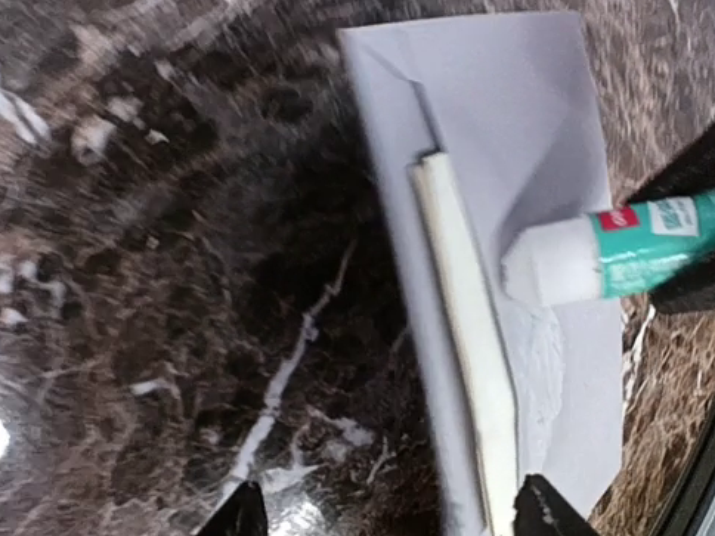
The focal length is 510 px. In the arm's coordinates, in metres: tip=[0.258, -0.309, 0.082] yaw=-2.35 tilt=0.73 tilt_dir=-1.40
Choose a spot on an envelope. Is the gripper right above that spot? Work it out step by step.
Envelope: at (488, 89)
Spot straight below the gripper: (287, 430)
Error right in the image ≈ 0.031 m
Error up in the image ≈ 0.094 m
Image right, in the arm's axes = (cos(yaw), sin(yaw)) = (cos(-2.35), sin(-2.35)) = (-0.703, -0.711)
Image up, in the arm's axes = (-sin(yaw), cos(yaw)) = (0.711, -0.703)
Move = error right × image right + error up × image up = 0.031 × (-0.703, -0.711) + 0.094 × (0.711, -0.703) = (0.045, -0.088) m
Goal = tip + move = (0.258, -0.309) + (0.045, -0.088) = (0.303, -0.397) m
Length of the move = √(0.045² + (-0.088)²) = 0.099 m
Lined up (within 0.02 m)? 0.099 ≥ 0.02, so no
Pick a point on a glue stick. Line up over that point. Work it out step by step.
Glue stick: at (622, 251)
Spot straight below the gripper: (287, 430)
Error right in the image ≈ 0.057 m
Error up in the image ≈ 0.052 m
Image right, in the arm's axes = (cos(yaw), sin(yaw)) = (cos(-2.35), sin(-2.35)) = (-0.703, -0.711)
Image up, in the arm's axes = (-sin(yaw), cos(yaw)) = (0.711, -0.703)
Move = error right × image right + error up × image up = 0.057 × (-0.703, -0.711) + 0.052 × (0.711, -0.703) = (-0.003, -0.077) m
Goal = tip + move = (0.258, -0.309) + (-0.003, -0.077) = (0.255, -0.386) m
Length of the move = √((-0.003)² + (-0.077)²) = 0.077 m
Lined up already (within 0.02 m)? 0.077 ≥ 0.02, so no
